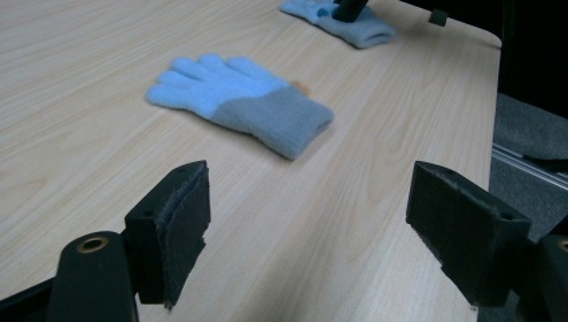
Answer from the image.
Prompt: i need the depth for pixel 82,140
Answer in m.
Response: Roughly 0.184 meters.

Prompt: Could you tell me how far apart pixel 490,204 and pixel 312,271 really are in m?
Response: It's about 0.098 meters.

Prompt: What distance separates pixel 98,208 from the camera in m?
Response: That's 0.157 meters.

Prompt: If you measured from the camera, would pixel 458,105 or pixel 339,38 be closer?
Response: Closer: pixel 458,105

Prompt: Estimate the distance between the camera and pixel 490,204. Answer in m.
Response: Looks like 0.070 meters.

Prompt: Straight-line distance, pixel 458,105 to pixel 98,208 in m?
Response: About 0.290 meters apart.

